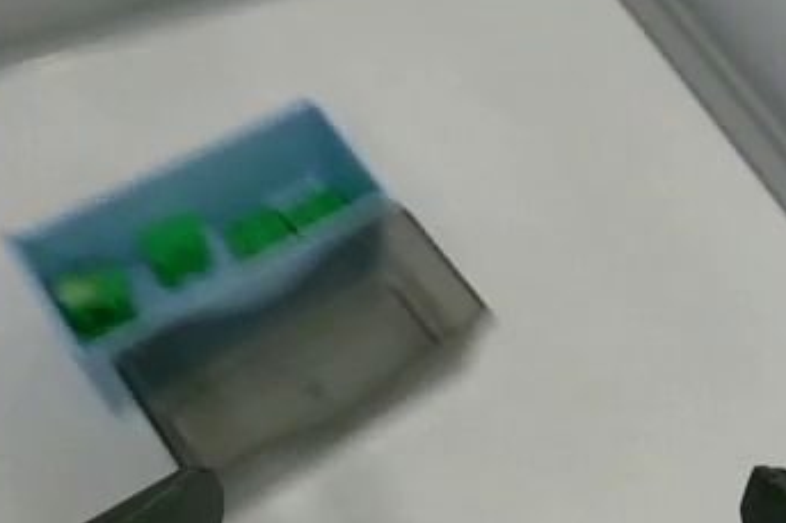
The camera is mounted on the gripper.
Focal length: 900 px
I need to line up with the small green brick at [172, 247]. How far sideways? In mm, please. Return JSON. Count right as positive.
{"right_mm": -161}
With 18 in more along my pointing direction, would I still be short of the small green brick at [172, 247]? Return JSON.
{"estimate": false}
